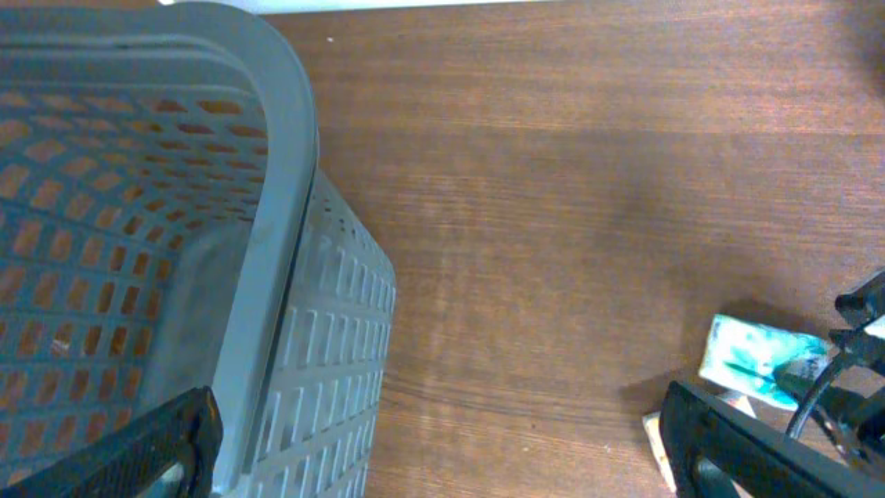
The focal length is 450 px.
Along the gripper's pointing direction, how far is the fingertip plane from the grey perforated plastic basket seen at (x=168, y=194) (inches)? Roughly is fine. 11 inches.
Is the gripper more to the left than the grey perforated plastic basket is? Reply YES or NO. NO
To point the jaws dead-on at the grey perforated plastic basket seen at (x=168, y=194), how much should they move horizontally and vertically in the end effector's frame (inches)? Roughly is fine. Left: 9 inches, down: 2 inches.
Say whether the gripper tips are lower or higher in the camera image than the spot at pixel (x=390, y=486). Higher.
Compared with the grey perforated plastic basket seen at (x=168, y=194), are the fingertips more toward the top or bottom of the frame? Bottom.
